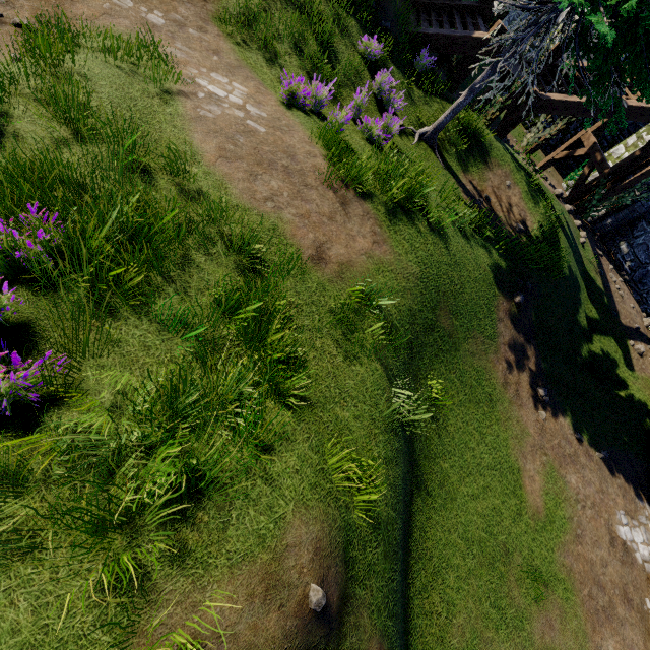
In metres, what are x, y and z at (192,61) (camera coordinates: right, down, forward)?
(-2.51, -4.99, 6.15)

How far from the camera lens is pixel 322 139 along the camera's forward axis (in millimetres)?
6246

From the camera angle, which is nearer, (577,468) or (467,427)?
(467,427)

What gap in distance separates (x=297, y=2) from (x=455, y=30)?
569 cm

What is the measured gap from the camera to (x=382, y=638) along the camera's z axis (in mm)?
3297

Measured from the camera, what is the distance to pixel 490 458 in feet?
21.3

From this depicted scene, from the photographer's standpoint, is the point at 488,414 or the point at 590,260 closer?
the point at 488,414

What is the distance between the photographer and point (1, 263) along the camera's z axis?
290 centimetres

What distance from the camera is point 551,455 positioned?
7348mm

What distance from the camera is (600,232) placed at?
15.7 metres

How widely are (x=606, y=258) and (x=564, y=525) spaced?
12147 mm

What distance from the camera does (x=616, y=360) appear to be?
36.4 feet

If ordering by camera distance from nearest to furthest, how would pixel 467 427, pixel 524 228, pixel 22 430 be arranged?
pixel 22 430, pixel 467 427, pixel 524 228

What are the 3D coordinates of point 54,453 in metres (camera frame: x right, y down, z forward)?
(-1.91, 0.91, 2.29)

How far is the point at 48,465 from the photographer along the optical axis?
2434 mm

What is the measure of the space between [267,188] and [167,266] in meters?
2.05

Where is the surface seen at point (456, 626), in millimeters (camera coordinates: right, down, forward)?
(1911, 4376, 4723)

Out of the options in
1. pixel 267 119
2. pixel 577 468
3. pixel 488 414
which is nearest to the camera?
pixel 267 119

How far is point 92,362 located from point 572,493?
9.24 meters

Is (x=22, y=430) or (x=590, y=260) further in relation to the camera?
(x=590, y=260)

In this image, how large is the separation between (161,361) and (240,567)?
190 centimetres

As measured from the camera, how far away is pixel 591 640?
579 cm

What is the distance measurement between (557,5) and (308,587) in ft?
34.9
